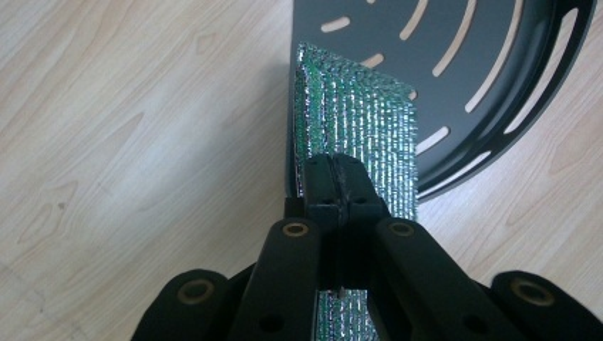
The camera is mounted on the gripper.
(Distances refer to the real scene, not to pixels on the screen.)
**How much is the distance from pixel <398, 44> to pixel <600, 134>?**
0.190 m.

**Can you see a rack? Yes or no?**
Yes.

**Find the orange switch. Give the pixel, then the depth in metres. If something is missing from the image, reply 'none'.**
none

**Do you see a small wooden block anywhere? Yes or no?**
No.

